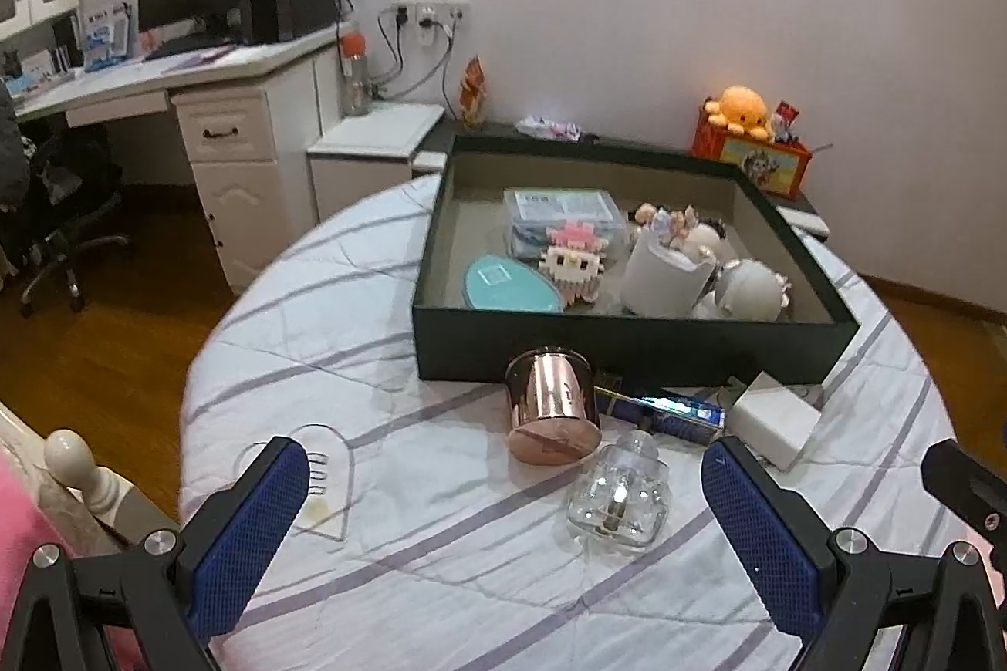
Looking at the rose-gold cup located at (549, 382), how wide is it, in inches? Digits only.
1.6
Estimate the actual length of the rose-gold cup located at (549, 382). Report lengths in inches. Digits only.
2.3
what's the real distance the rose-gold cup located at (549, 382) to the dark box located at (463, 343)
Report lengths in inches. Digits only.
2.0
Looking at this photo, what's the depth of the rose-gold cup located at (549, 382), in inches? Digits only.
8.8
